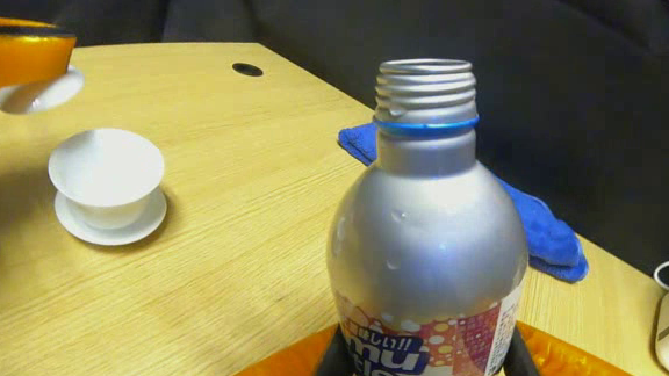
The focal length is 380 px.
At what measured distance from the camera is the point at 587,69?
11.56 inches

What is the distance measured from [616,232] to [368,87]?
1.278 feet

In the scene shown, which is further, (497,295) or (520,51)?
(520,51)

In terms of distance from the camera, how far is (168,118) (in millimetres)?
342

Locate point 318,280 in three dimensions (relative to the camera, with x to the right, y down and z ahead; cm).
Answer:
(-1.2, 6.7, 23.4)

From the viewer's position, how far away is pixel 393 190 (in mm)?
91

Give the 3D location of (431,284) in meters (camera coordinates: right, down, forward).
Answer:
(0.022, 0.027, 0.083)

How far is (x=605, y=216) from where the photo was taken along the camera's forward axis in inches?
13.62

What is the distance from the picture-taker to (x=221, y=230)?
9.74 inches

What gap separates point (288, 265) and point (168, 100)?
261mm

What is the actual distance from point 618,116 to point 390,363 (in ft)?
1.193

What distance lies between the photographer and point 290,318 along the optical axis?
0.204m

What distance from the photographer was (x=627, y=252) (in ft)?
1.129

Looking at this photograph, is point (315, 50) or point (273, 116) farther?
point (315, 50)

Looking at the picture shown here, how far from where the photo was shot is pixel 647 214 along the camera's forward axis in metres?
0.309

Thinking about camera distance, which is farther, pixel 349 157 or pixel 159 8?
pixel 159 8

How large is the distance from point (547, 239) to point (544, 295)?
0.213 feet

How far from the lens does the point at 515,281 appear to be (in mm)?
90

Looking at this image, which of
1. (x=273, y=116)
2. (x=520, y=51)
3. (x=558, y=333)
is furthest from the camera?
(x=273, y=116)

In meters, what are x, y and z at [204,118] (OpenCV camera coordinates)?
(-0.136, -0.077, 0.361)

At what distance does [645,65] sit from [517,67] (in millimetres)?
142

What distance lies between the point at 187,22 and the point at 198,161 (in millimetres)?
483

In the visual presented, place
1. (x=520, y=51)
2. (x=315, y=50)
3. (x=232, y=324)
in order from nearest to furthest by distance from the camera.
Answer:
(x=232, y=324)
(x=520, y=51)
(x=315, y=50)
